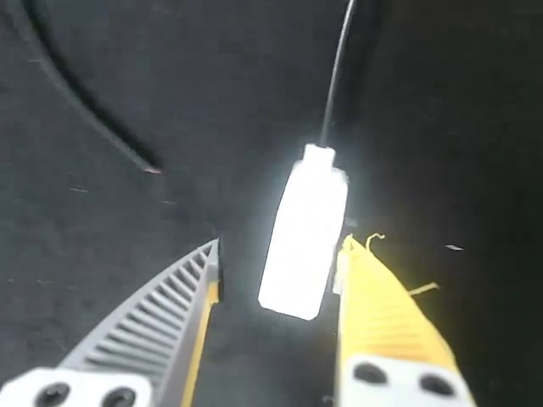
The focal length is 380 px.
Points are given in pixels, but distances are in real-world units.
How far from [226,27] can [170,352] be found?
4.21 inches

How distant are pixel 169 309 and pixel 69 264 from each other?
83 mm

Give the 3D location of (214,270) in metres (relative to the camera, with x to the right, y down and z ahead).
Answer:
(-0.014, 0.022, 0.115)

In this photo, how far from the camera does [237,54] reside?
0.138m

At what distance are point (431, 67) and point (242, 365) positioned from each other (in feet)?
0.460

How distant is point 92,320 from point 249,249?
0.241 feet

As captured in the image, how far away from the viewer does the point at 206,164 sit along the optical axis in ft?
0.483

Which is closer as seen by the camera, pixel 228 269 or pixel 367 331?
pixel 367 331

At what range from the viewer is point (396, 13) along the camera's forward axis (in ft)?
0.438

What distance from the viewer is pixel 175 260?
15.6 cm

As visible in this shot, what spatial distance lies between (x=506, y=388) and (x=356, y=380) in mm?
135

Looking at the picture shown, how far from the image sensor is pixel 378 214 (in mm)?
150

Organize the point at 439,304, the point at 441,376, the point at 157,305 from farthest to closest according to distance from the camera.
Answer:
the point at 439,304 → the point at 157,305 → the point at 441,376

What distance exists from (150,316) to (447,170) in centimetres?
11.7

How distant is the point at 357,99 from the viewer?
0.461 feet

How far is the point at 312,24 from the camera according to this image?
135 millimetres

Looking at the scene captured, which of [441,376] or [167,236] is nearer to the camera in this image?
[441,376]

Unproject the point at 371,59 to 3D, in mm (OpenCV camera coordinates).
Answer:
(39, -49, 137)

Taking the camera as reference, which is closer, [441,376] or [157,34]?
[441,376]

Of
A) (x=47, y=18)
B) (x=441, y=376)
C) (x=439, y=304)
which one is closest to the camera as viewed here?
(x=441, y=376)

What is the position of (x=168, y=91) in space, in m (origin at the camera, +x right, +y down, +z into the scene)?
(-0.034, -0.039, 0.141)

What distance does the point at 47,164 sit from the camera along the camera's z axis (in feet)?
0.483

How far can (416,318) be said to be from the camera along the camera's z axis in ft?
0.299
